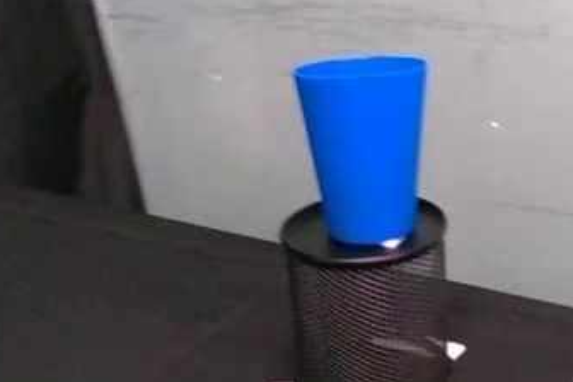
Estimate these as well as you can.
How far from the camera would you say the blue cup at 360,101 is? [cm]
Around 29.2 centimeters
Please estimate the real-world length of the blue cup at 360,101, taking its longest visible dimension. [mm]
Around 95 millimeters
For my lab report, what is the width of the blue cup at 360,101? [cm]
Around 5.0 centimeters
